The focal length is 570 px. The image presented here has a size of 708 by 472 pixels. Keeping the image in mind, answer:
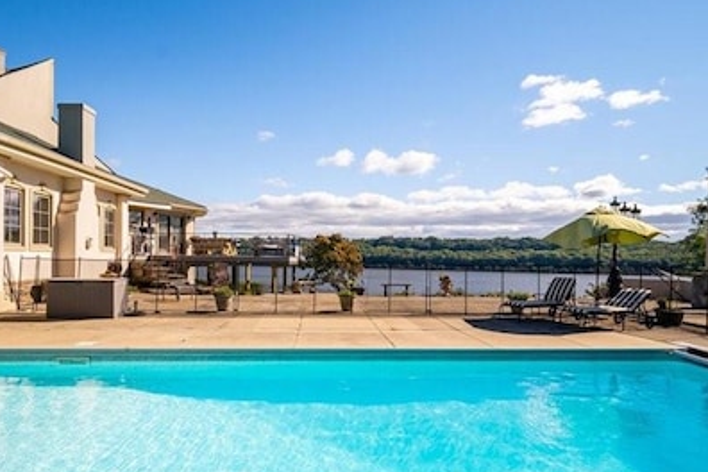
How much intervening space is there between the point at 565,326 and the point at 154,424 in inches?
395

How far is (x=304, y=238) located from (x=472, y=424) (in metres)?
21.3

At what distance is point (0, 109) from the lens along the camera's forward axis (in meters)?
19.3

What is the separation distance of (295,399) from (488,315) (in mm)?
8730

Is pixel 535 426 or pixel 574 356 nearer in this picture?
pixel 535 426

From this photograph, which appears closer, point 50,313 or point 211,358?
point 211,358

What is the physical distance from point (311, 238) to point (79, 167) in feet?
49.7

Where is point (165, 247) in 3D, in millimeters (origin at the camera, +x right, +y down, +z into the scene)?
(-9154, 594, 27671)

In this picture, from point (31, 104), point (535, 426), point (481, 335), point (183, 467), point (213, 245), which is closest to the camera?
point (183, 467)

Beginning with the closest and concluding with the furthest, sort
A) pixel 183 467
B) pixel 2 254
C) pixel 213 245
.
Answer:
pixel 183 467 < pixel 2 254 < pixel 213 245

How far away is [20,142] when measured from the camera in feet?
50.1

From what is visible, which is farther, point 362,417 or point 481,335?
point 481,335

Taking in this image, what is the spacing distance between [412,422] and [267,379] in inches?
114

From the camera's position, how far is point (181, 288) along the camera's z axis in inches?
813

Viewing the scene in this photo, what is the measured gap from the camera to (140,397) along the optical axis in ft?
28.4

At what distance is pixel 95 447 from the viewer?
6.74 m

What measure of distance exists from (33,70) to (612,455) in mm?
22287

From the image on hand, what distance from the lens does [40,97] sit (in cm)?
2142

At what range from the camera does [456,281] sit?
24132mm

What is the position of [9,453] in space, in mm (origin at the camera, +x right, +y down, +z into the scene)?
(-3999, 2530, 6563)

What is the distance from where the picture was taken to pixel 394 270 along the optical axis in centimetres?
2200

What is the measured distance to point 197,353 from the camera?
10.2 m

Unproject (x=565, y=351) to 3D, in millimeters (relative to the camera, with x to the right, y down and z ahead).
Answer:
(3950, 2162, 10637)
